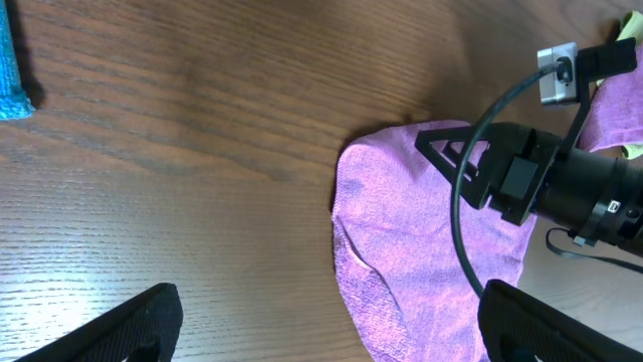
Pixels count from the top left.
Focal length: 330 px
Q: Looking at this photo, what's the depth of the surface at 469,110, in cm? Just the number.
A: 36.4
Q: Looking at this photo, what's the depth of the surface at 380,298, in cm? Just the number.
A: 30.3
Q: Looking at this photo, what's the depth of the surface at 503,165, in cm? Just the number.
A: 22.3
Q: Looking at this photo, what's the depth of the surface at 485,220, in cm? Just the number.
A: 37.9
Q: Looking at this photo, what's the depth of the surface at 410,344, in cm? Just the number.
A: 34.2
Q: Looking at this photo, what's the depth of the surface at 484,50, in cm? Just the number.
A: 36.6
